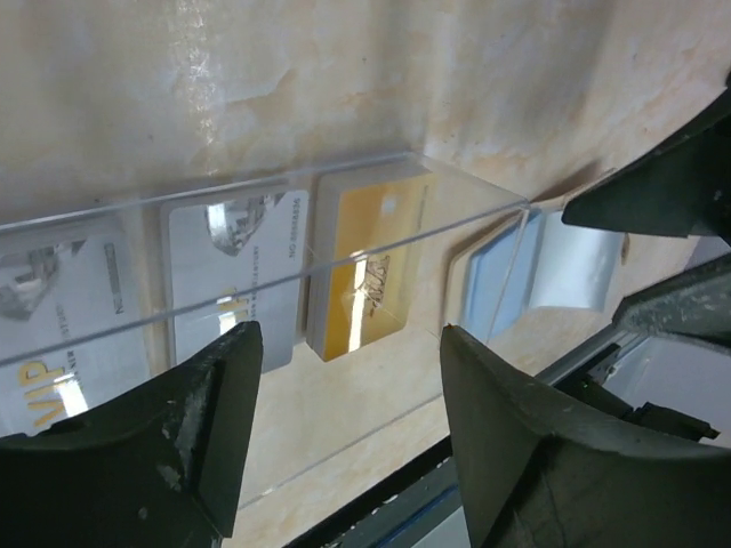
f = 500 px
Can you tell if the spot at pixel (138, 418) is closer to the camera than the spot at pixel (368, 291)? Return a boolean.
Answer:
true
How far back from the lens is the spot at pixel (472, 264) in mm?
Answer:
298
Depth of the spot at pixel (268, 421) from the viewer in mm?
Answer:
260
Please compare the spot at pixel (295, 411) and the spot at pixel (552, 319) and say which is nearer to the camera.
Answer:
spot at pixel (295, 411)
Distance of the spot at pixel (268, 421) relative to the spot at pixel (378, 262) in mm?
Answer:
109
